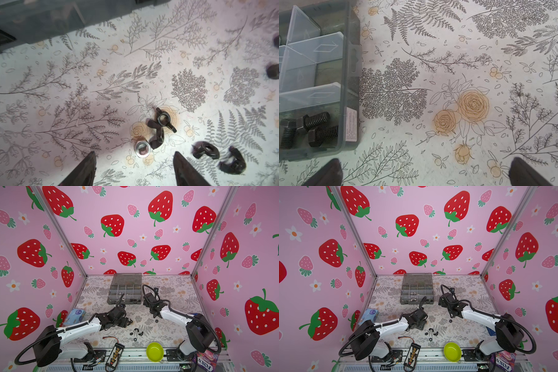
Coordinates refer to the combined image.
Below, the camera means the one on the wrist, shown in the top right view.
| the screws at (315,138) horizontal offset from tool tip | 13.1 centimeters to the left |
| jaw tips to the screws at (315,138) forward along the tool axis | 9.1 centimeters |
